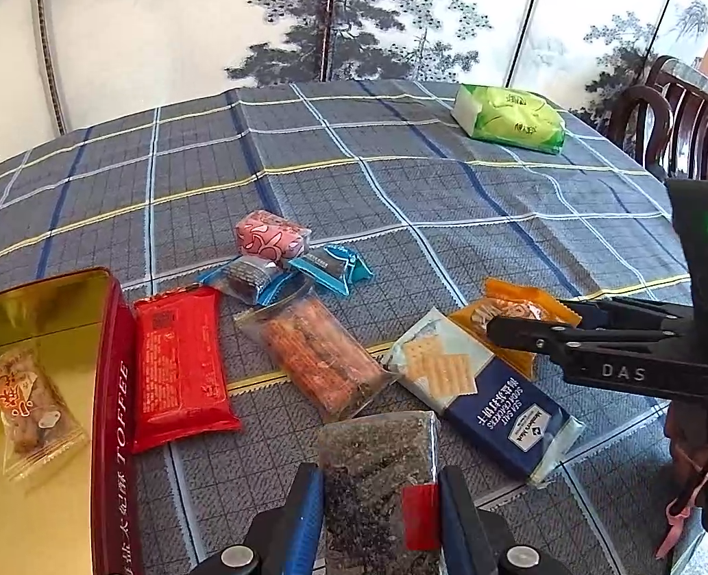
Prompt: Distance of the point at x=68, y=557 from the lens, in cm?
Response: 14.8

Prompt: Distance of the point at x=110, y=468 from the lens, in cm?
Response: 15.4

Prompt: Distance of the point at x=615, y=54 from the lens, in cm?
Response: 92.5

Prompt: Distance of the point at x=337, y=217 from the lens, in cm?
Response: 35.2

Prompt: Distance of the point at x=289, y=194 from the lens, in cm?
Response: 37.4

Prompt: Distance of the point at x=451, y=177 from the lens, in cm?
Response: 41.9

